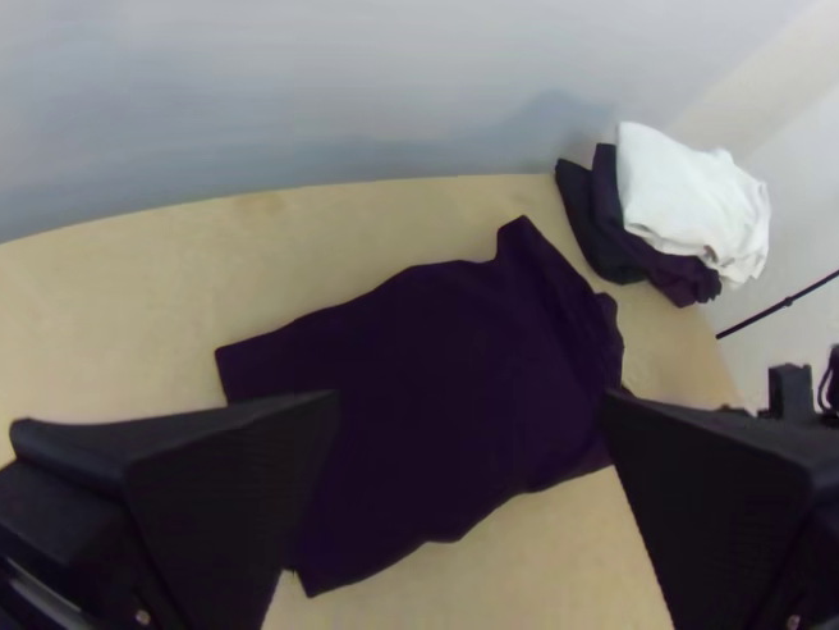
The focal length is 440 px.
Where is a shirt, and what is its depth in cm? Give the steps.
Position in the image: (446, 386)
Edges: (385, 281), (487, 515)
Apparent size = √((487 − 385)² + (515 − 281)²) = 255 px
Physical size ≈ 18.9 cm
Depth = focal length × physical size ÷ apparent size = 440 × 18.9 ÷ 255 = 32.6 cm
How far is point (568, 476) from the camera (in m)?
0.351
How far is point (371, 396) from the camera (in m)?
0.285
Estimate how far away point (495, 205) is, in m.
0.494
